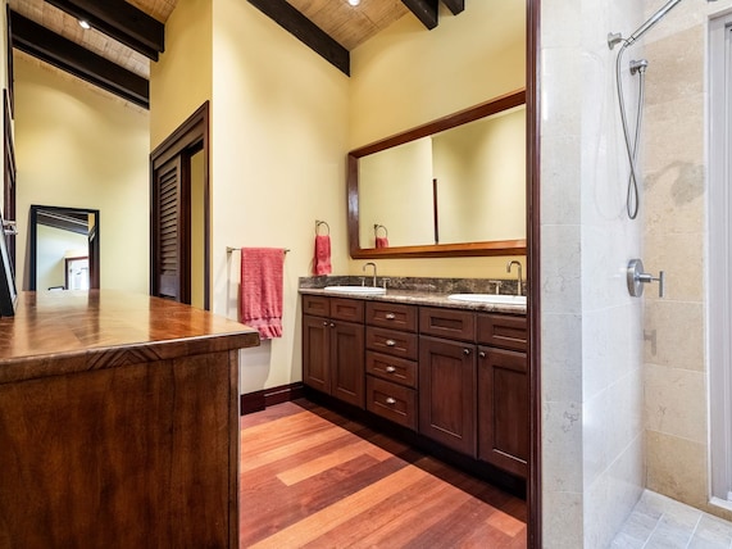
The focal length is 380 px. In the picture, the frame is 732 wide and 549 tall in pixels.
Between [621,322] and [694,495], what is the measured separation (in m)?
0.89

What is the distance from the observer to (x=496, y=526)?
161 centimetres

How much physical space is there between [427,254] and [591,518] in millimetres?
1788

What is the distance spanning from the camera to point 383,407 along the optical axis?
2377mm

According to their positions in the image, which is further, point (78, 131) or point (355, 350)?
point (78, 131)

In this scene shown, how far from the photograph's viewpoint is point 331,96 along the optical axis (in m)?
3.32

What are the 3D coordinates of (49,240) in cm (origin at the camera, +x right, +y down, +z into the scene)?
(-395, -42, 456)

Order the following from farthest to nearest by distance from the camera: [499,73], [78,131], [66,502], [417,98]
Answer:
[78,131] > [417,98] > [499,73] > [66,502]

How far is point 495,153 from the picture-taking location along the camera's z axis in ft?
8.11

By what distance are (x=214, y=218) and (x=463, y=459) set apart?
2153 millimetres

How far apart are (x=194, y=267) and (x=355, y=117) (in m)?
1.99

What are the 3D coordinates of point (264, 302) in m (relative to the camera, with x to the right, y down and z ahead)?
(-0.76, 0.20, 2.79)

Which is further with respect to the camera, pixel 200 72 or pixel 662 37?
pixel 200 72

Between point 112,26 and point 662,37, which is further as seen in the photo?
point 112,26

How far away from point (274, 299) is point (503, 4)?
2.42 meters

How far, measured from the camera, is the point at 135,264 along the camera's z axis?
512 centimetres

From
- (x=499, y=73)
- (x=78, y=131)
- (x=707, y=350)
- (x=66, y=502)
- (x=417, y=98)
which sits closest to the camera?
(x=66, y=502)

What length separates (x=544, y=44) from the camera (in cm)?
130

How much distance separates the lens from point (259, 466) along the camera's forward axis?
200 cm

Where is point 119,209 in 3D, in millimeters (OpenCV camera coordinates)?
(-3338, -877, 5004)

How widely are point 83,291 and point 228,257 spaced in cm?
91

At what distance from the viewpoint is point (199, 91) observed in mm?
2828

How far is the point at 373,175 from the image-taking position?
3282 mm
